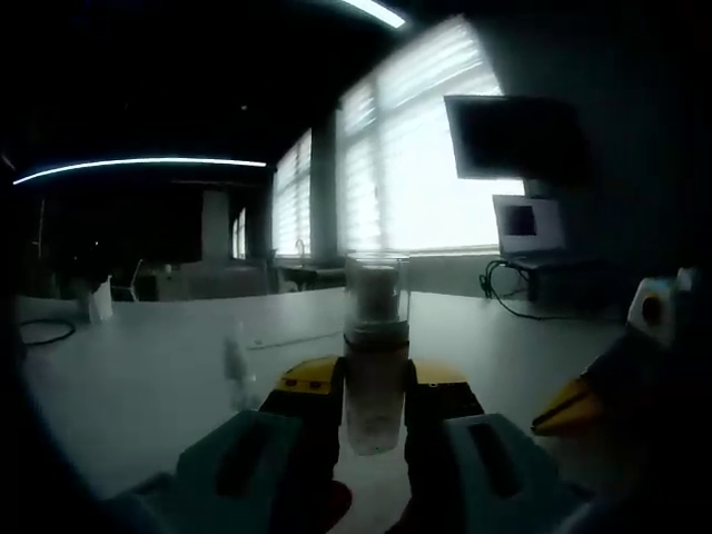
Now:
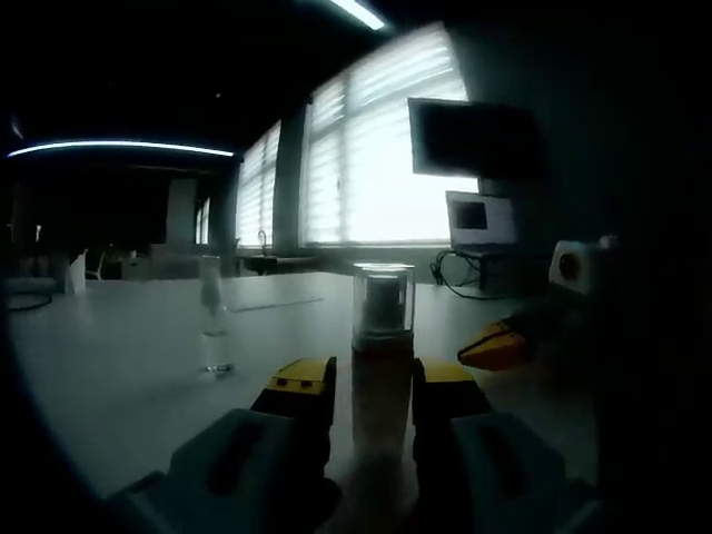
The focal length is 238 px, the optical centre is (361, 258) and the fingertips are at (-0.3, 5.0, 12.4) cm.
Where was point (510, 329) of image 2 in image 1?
[588, 389]
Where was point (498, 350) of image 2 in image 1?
[580, 420]
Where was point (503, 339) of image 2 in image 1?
[584, 405]
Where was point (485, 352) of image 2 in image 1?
[567, 421]
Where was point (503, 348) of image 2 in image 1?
[584, 417]
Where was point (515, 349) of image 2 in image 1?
[596, 418]
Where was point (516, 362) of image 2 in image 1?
[591, 425]
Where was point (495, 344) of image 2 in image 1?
[577, 411]
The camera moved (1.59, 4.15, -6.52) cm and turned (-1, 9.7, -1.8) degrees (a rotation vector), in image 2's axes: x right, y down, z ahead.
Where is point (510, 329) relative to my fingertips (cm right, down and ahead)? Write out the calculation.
Same point in image 1: (588, 389)
Lens distortion: too large to triangulate
Estimated depth ~ 18.3 cm
Right of the camera ~ 13.9 cm
Down from the camera ~ 6.7 cm
From the fingertips = (right, down, depth) - fingertips = (13.9, 6.7, 18.3) - (-0.3, 5.0, 12.4) = (14.2, 1.7, 5.9) cm
Between the fingers? no
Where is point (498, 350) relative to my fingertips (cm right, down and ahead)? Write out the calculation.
Same point in image 1: (580, 420)
Lens distortion: too large to triangulate
Estimated depth ~ 16.3 cm
Right of the camera ~ 11.5 cm
Down from the camera ~ 7.7 cm
From the fingertips = (right, down, depth) - fingertips = (11.5, 7.7, 16.3) - (-0.3, 5.0, 12.4) = (11.8, 2.7, 3.9) cm
Between the fingers? no
